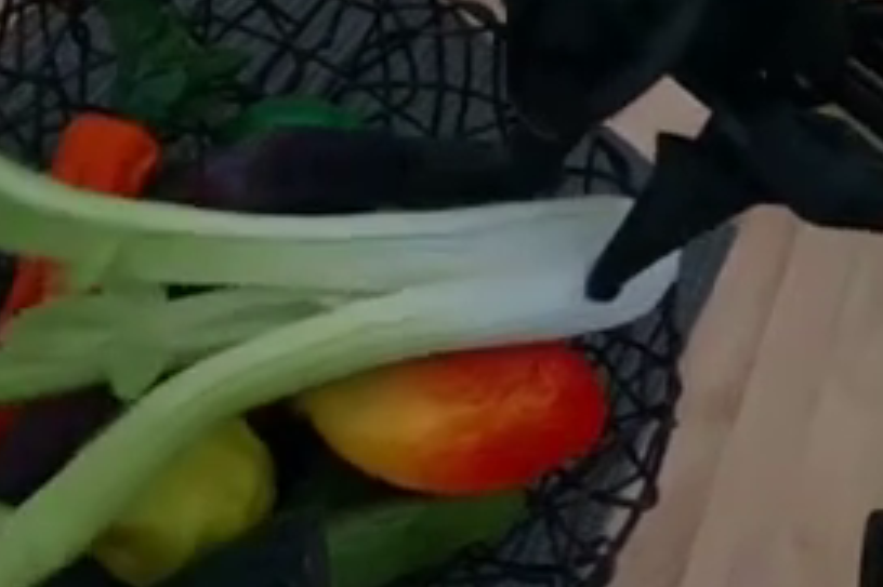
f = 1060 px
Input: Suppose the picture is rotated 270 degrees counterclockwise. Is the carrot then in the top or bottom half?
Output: top
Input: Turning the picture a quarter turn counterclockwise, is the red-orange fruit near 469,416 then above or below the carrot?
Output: above
